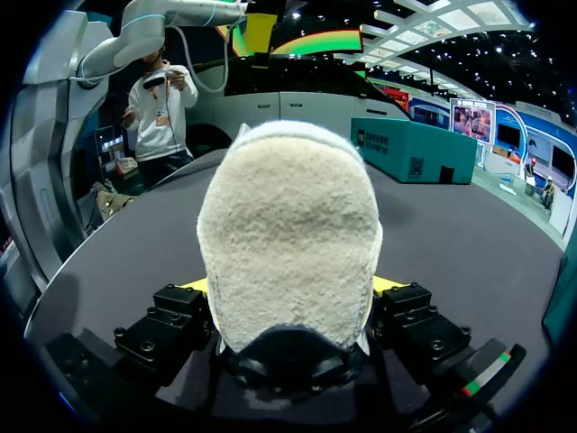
How far do you reckon the point at [348, 73] is from the point at [140, 237] in cm? A rough figure will do. Tell me briefly. Around 295cm, point to point.
In this picture, how far from the camera is the point at [262, 121] in cm? A rough figure will do. Tell me briefly. 232cm or so.
What's the camera's distance to the point at [157, 266] in cm? A rough figure will do. Tell me briefly. 16cm or so.
Depth check: is the point at [179, 240] in front of the point at [397, 104] from the camera's point of view? yes
Report the depth value at the point at [140, 237]. Measure in cm. A rough figure will do. Tell me briefly. I'd say 21cm.
From where the camera stands, is the point at [348, 73] or the point at [136, 224] closer? Tell me briefly. The point at [136, 224] sits closer.
